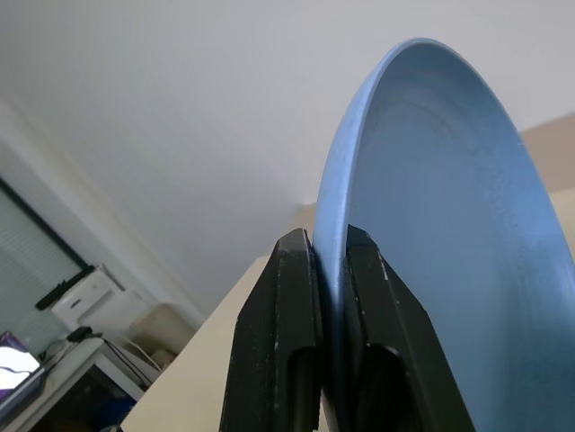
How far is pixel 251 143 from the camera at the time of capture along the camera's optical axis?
0.85 metres

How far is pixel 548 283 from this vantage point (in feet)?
0.61

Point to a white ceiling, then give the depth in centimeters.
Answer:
[181, 107], 88.2 centimeters

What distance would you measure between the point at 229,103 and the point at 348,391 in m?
0.81

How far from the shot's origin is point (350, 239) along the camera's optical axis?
7.7cm

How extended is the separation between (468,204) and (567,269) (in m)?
0.07

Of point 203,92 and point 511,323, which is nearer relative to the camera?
point 511,323

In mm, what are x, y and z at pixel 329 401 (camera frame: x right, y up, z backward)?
(9, -35, -66)

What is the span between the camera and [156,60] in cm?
83.3

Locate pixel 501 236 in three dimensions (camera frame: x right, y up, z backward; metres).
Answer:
(0.118, -0.011, -0.190)

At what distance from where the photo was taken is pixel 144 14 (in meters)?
0.78

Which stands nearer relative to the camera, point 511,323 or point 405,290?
point 405,290

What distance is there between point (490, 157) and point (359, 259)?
0.15 m

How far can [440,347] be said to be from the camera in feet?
0.20

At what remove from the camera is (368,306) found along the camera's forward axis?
0.06 meters

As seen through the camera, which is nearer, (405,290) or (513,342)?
(405,290)

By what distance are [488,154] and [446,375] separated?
164 mm

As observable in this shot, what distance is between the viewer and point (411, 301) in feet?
0.22
